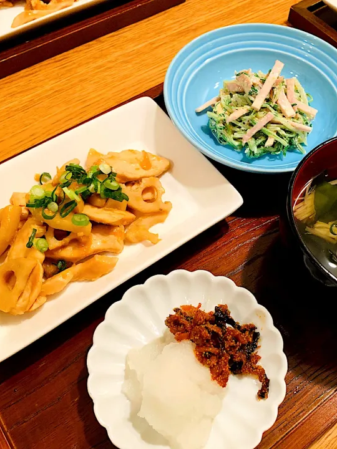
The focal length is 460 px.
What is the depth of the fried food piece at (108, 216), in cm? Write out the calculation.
Endpoints: (82, 211), (133, 220)
True size ≈ 3.5 cm
Size in pixels = √((133 - 82)² + (220 - 211)²) = 52 px
Distance from the camera = focal length · true size / size in pixels = 460 · 3.5 / 52 = 31.0 cm
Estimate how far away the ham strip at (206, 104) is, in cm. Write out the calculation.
Endpoints: (195, 112), (219, 97)
True size ≈ 2.4 cm
Size in pixels = √((219 - 195)² + (112 - 97)²) = 28 px
Distance from the camera = focal length · true size / size in pixels = 460 · 2.4 / 28 = 39.4 cm
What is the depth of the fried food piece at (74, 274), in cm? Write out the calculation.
Endpoints: (40, 294), (116, 257)
True size ≈ 5.4 cm
Size in pixels = √((116 - 40)² + (294 - 257)²) = 85 px
Distance from the camera = focal length · true size / size in pixels = 460 · 5.4 / 85 = 29.2 cm
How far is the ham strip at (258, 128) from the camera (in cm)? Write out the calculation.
Endpoints: (242, 141), (272, 113)
True size ≈ 3.3 cm
Size in pixels = √((272 - 242)² + (141 - 113)²) = 41 px
Distance from the camera = focal length · true size / size in pixels = 460 · 3.3 / 41 = 37.0 cm
